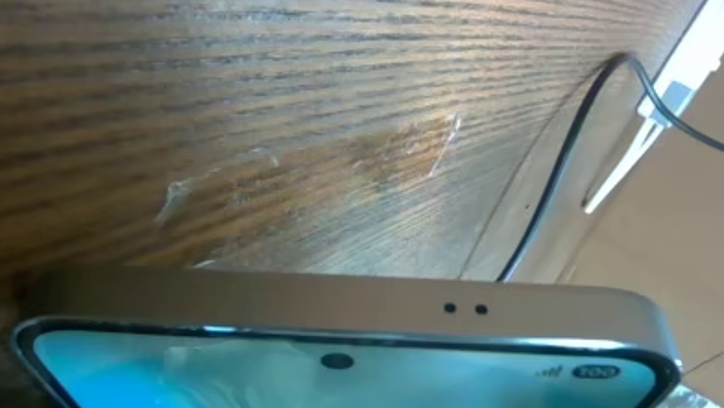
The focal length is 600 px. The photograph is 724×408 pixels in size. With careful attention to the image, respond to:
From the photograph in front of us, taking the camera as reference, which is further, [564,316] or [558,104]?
[558,104]

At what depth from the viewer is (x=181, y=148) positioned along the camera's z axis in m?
0.075

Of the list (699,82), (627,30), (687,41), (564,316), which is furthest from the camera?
(699,82)

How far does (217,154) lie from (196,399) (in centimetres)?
3.2

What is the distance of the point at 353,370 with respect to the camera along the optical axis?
0.067 metres

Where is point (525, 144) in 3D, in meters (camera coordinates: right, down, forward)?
(0.060, -0.021, 0.223)

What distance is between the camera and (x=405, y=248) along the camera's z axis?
0.174m

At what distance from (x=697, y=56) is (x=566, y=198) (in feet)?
0.436

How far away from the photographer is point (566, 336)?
0.062 m

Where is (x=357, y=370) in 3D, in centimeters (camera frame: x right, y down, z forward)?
(-0.1, 1.9, 6.7)

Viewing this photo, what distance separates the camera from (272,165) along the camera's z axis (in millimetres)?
94

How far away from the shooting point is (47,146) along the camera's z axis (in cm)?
5.9

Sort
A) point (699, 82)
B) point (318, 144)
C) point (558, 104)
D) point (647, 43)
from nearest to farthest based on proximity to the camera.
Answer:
point (318, 144), point (558, 104), point (647, 43), point (699, 82)

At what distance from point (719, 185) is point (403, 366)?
0.812m

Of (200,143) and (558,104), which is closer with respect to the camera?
(200,143)

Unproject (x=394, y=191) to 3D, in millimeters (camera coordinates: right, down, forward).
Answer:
(7, -3, 141)

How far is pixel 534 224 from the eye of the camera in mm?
299

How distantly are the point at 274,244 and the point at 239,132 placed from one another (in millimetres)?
31

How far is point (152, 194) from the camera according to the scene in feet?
0.246

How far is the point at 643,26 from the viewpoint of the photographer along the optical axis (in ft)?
0.911

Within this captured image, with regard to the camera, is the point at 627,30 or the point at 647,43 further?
the point at 647,43

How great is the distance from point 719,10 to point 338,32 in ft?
1.306

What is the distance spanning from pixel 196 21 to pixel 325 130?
0.122 feet
